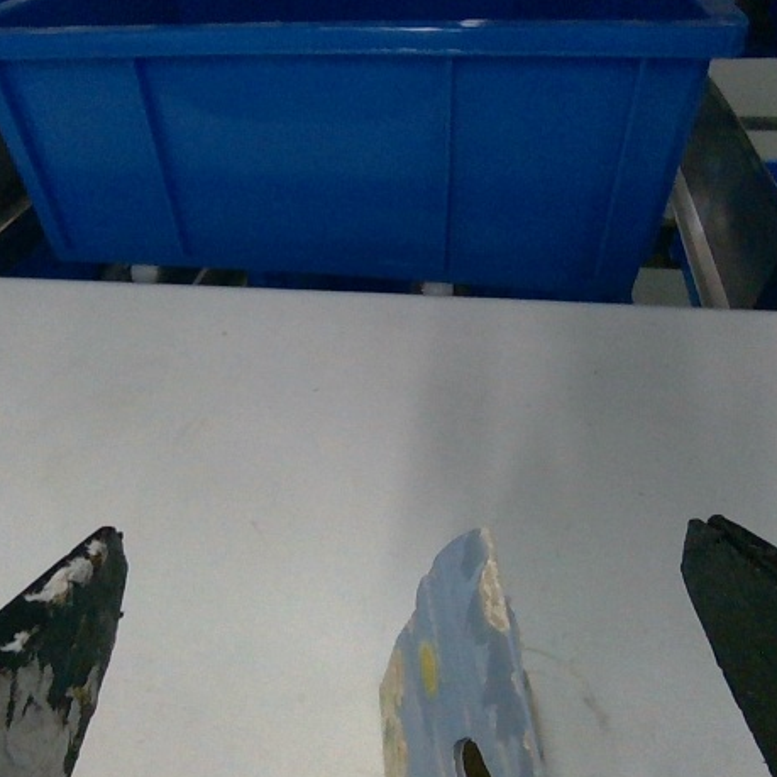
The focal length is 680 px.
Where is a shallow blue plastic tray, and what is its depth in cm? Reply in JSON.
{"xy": [420, 126], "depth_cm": 37.7}
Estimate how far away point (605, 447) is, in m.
0.319
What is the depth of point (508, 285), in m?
0.442
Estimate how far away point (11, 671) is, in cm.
7.0
